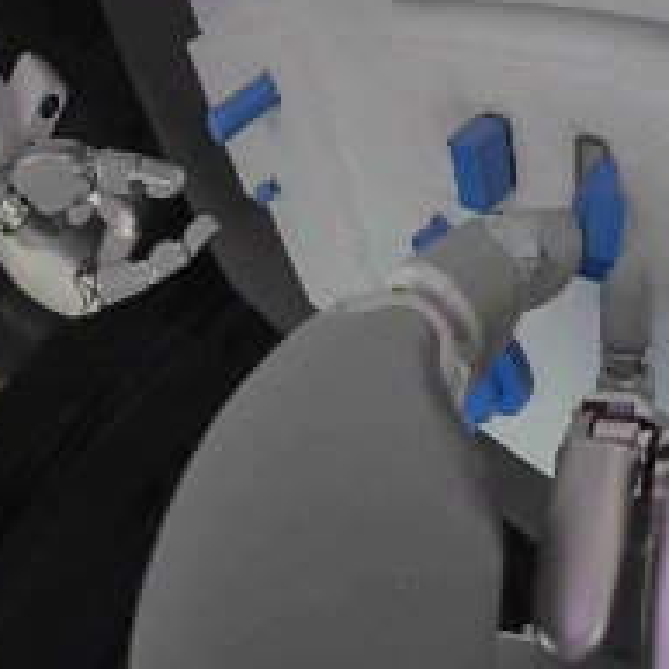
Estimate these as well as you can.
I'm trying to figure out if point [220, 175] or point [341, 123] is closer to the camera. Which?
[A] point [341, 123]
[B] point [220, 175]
[A]
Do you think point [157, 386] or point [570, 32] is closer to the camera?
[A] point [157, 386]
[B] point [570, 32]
[B]
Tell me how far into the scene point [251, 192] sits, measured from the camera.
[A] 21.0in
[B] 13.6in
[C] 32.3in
[B]
